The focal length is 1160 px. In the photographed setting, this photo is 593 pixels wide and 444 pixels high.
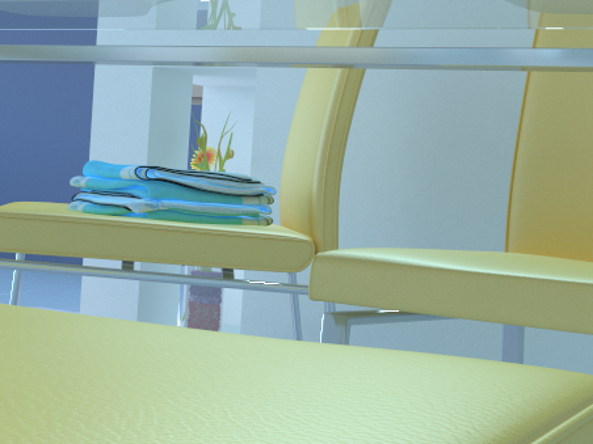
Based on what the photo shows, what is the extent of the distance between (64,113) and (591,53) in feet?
14.0

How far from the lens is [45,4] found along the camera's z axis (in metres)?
1.05

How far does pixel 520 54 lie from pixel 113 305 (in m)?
1.32

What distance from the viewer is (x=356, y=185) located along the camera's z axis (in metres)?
1.88

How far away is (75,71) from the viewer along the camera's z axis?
4.97m

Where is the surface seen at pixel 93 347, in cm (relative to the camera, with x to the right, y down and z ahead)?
(-6, 4, 37)

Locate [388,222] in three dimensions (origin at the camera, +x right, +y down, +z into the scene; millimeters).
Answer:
(148, 0, 1851)

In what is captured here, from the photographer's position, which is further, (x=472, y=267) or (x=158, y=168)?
(x=158, y=168)

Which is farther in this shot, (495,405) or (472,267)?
(472,267)

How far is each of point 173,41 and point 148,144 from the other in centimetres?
19

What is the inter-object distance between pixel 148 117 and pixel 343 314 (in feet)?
3.94

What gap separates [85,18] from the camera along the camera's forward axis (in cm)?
113

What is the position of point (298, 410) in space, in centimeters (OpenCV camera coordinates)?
(0, 4, 27)

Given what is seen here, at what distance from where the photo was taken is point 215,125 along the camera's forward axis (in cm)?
243

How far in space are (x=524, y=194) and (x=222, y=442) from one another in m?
1.03

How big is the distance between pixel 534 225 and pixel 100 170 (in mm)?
536

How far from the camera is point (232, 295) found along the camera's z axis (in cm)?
241

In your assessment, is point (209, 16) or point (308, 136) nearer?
point (209, 16)

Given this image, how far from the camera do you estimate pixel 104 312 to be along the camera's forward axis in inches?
83.7

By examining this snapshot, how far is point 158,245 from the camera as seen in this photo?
1.30 meters

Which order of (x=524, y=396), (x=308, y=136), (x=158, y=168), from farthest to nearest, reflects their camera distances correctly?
(x=308, y=136) → (x=158, y=168) → (x=524, y=396)

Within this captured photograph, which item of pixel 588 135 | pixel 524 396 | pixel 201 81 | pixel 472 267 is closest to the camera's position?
pixel 524 396

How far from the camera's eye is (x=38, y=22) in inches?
46.9
